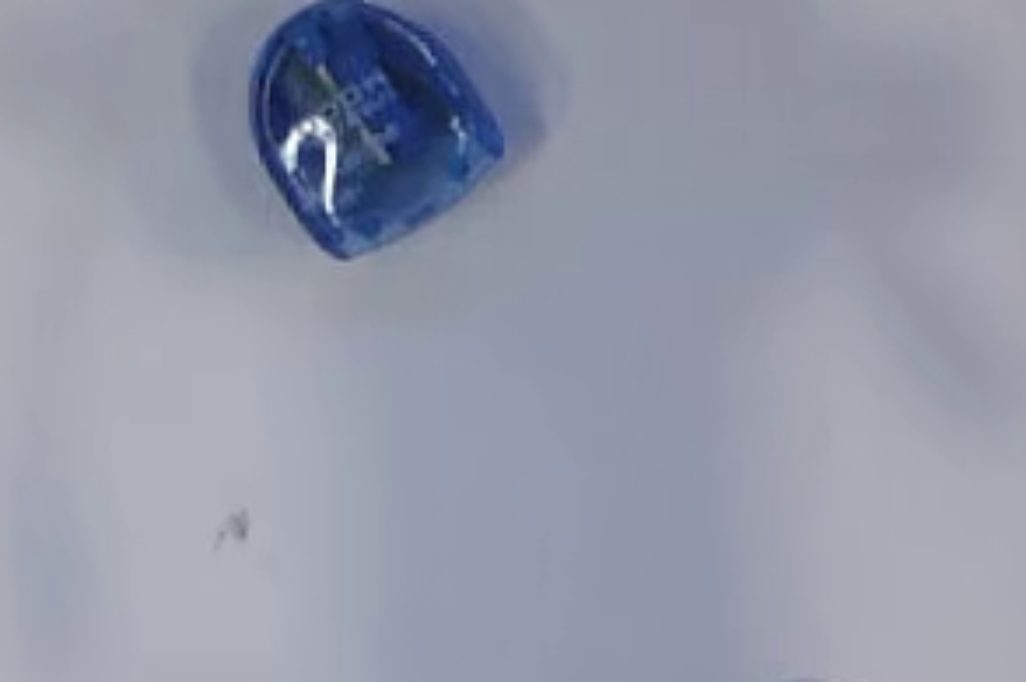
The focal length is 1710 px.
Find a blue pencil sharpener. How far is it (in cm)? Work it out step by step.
Position in the image: (376, 131)
Endpoints: (295, 16), (431, 219)
Size in the image = √((431 − 295)² + (219 − 16)²) = 244 px
Physical size ≈ 4.1 cm
Distance = focal length × physical size / size in the image = 1710 × 4.1 / 244 = 28.7 cm
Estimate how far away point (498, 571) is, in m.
0.30
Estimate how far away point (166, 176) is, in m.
0.31
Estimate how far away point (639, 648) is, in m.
0.30
